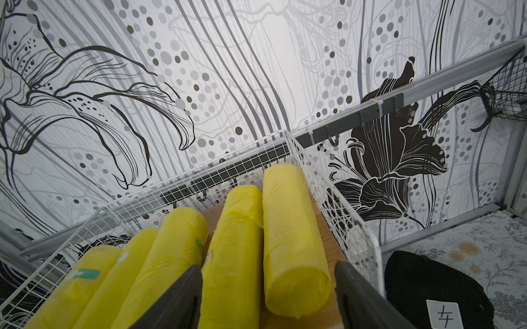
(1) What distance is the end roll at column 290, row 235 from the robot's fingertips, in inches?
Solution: Roughly 1.9 in
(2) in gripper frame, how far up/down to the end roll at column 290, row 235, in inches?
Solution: 0.8 in down
